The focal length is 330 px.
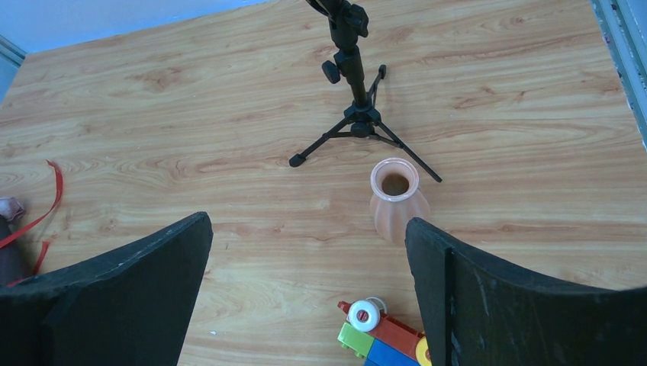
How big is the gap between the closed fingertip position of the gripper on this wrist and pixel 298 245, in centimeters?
26.0

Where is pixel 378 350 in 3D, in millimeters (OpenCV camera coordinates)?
(53, 153, 293)

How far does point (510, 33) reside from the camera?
443mm

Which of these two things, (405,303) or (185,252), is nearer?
(185,252)

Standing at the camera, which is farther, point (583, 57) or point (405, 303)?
point (583, 57)

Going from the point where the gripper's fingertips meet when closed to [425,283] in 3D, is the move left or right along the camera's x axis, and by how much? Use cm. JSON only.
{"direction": "right", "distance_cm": 4.4}

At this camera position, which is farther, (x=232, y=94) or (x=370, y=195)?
(x=232, y=94)

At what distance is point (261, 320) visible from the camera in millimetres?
376

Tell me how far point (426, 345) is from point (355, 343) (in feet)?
0.21

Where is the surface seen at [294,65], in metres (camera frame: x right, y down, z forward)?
(-0.042, -0.186, 0.525)

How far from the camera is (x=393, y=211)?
0.28 m

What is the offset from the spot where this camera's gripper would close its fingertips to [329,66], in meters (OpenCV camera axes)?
(0.015, -0.124, 0.152)

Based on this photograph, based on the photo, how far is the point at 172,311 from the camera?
0.364 ft

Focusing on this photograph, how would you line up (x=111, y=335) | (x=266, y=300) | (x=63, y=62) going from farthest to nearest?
(x=63, y=62) > (x=266, y=300) > (x=111, y=335)

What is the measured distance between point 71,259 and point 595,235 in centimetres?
67.1

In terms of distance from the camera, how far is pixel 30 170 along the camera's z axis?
596mm

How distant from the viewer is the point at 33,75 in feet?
2.38

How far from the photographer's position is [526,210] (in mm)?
349

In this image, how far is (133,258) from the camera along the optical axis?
9.3 cm

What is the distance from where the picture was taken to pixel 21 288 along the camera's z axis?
6.3cm

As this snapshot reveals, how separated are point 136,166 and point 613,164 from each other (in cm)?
63.7

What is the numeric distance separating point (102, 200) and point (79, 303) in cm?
53.7

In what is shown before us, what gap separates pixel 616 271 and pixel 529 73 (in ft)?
0.81

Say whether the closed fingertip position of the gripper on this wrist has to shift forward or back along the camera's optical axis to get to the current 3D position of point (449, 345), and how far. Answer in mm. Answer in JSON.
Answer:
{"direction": "back", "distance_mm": 52}

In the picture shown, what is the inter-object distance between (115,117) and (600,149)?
2.372 ft

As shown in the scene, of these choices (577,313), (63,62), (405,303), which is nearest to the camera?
(577,313)

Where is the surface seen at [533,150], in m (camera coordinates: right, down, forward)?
(0.244, -0.035, 0.372)
